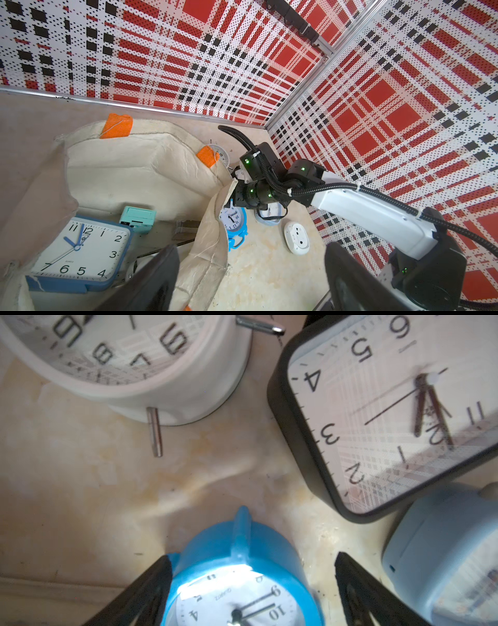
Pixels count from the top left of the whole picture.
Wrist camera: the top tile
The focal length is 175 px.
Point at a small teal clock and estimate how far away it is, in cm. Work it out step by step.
Location: (138, 218)
Endpoints: (135, 232), (139, 207)
Size in pixels = sqrt((139 - 135)^2 + (232 - 207)^2) = 25 px
Physical size: about 5.3 cm
Distance from the camera = focal length * physical size / size in pixels = 175 * 5.3 / 25 = 37.1 cm
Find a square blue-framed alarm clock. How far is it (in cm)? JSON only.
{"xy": [78, 250], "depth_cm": 30.3}
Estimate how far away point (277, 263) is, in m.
0.555
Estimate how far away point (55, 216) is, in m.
0.175
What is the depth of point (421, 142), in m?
0.563
